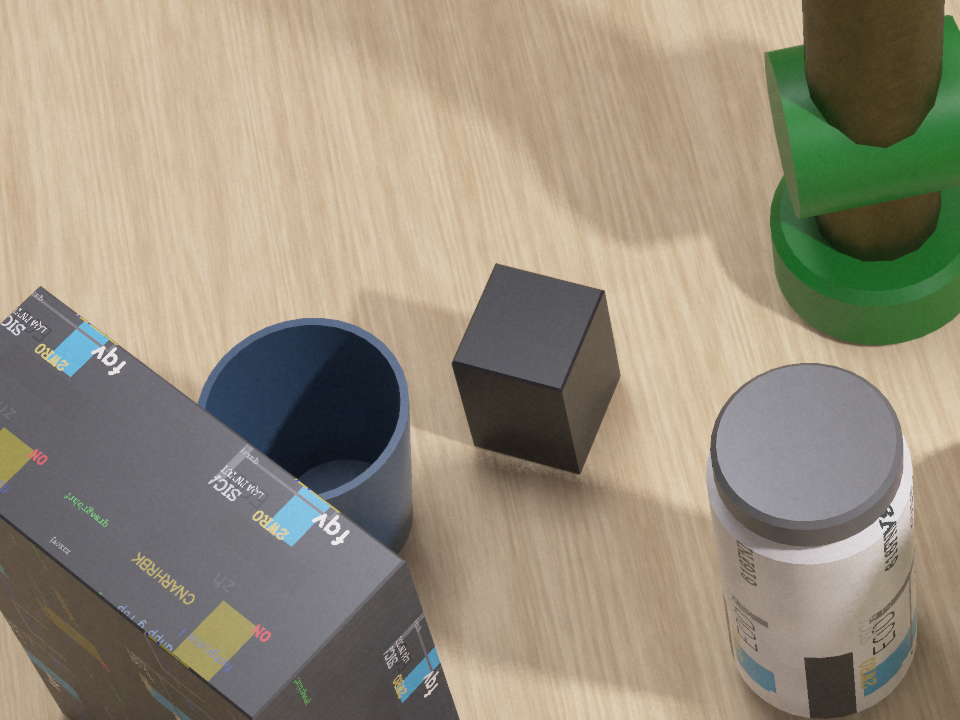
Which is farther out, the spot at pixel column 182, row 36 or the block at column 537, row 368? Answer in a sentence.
Of the spot at pixel column 182, row 36 and the block at column 537, row 368, the camera is farther from the spot at pixel column 182, row 36.

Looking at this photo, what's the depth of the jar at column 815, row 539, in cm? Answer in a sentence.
The jar at column 815, row 539 lies at roughly 93.0cm from the camera.

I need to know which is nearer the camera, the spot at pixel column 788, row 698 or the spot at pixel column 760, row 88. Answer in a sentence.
The nearer to the camera, of the spot at pixel column 788, row 698 and the spot at pixel column 760, row 88, is the spot at pixel column 788, row 698.

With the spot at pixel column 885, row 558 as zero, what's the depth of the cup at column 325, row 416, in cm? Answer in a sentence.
In this image, the cup at column 325, row 416 is behind the spot at pixel column 885, row 558 by roughly 14.5cm.

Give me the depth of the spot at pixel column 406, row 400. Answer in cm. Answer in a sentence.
Along the camera's viewing axis, the spot at pixel column 406, row 400 is 103.8cm out.

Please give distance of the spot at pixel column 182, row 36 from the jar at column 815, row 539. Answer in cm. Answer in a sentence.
A straight line from the spot at pixel column 182, row 36 to the jar at column 815, row 539 would be 42.7cm long.

